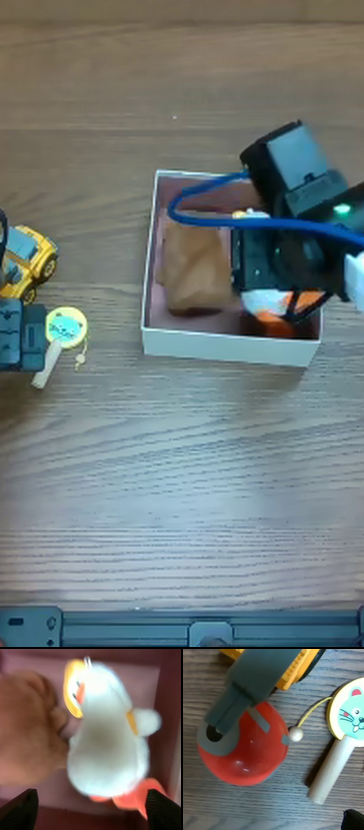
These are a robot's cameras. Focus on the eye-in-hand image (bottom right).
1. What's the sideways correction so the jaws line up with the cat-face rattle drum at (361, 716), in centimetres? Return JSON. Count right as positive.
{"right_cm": 7.8}
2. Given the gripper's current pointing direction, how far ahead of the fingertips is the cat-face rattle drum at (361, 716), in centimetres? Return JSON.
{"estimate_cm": 5.9}
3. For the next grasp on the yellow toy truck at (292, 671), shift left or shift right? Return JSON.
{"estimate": "right"}
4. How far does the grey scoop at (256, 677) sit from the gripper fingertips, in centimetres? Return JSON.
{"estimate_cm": 6.9}
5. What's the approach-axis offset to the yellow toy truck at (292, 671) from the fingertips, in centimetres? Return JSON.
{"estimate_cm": 2.9}
